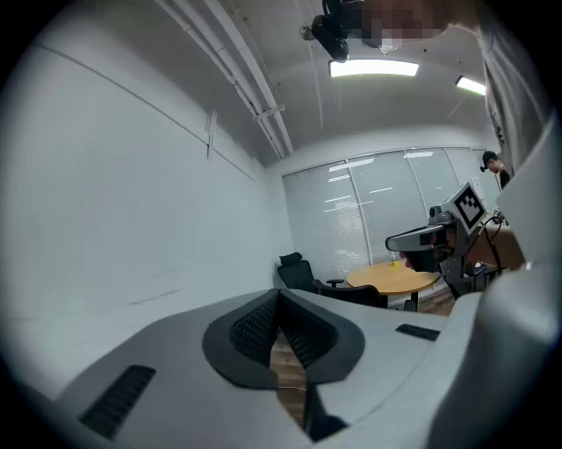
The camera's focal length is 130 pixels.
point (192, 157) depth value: 772 mm.
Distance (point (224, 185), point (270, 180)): 1249 mm.
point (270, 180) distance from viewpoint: 2220 mm.
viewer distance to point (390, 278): 1004 mm.
